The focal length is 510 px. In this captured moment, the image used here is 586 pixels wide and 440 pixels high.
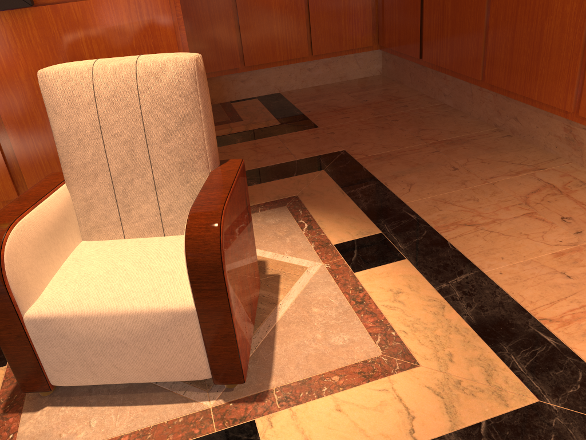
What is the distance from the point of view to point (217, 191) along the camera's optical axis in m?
1.57

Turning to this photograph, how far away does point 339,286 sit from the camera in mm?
2044

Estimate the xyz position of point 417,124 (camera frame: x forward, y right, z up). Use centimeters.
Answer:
(360, 88, 53)

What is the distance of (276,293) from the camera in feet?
6.72

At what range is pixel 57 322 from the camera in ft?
4.93

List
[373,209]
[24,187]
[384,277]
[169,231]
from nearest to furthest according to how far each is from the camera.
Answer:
[169,231]
[384,277]
[24,187]
[373,209]

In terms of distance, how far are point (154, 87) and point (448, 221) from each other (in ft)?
4.88

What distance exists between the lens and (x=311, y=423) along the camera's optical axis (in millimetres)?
1487

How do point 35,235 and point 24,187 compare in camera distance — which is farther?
point 24,187

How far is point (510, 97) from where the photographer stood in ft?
10.4

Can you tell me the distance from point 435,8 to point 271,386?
10.1ft

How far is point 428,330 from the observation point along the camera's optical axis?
1776 millimetres

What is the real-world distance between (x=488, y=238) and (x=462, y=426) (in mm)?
1021

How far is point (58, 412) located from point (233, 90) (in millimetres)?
3388

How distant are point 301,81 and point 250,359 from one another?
3.40m

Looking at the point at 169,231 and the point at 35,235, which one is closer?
the point at 35,235

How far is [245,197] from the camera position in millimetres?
1822

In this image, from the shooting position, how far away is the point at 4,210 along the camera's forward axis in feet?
5.18

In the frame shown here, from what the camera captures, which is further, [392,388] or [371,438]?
[392,388]

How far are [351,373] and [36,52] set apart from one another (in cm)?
169

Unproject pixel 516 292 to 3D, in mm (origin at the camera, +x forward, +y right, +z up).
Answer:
(1909, 841, -349)

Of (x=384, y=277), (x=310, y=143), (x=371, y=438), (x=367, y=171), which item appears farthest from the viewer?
(x=310, y=143)

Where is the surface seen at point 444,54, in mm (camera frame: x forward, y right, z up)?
(3725, 1112, 1068)
